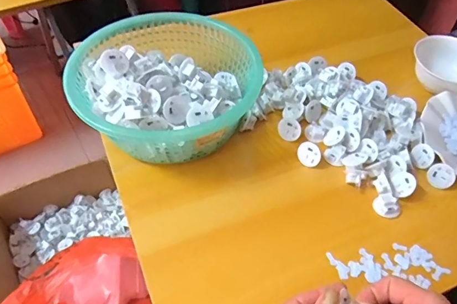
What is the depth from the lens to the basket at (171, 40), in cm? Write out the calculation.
Edge pixels: (63, 87), (261, 87)
True size across the line of sight ≈ 26.2 cm
Size in the image = 261 - 63 = 198 px
Focal length ≈ 390 px
Distance from the camera = focal length × true size / size in the image = 390 × 26.2 / 198 = 51.6 cm
